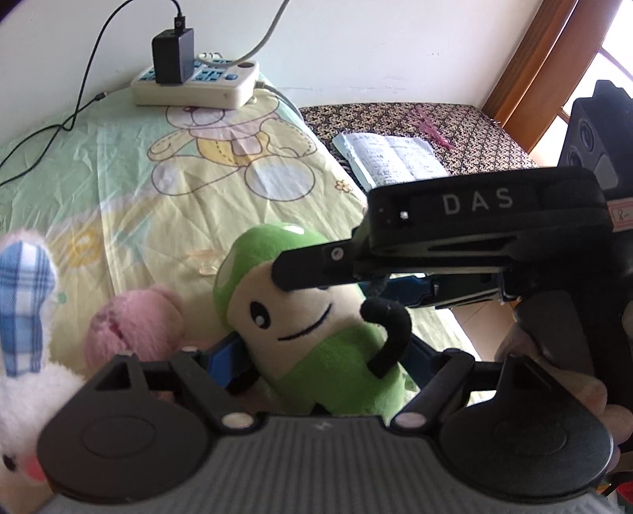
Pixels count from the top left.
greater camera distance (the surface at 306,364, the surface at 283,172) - The surface at 283,172.
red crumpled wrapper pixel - No red crumpled wrapper visible.
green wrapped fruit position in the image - Not in this picture.
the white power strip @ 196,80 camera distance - 279 mm.
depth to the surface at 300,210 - 249 mm.
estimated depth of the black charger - 230 mm.
